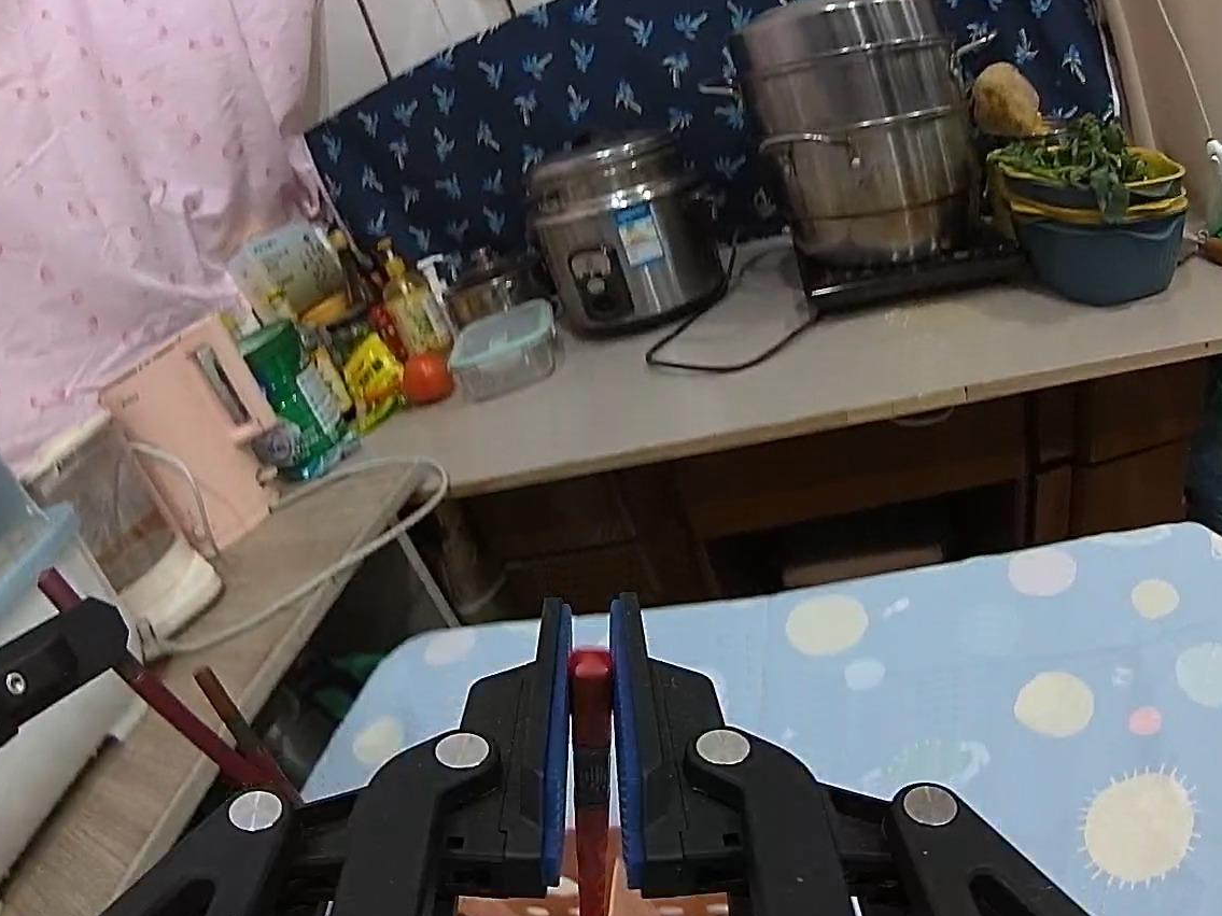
The breadth of the rice cooker is about 22.7cm.
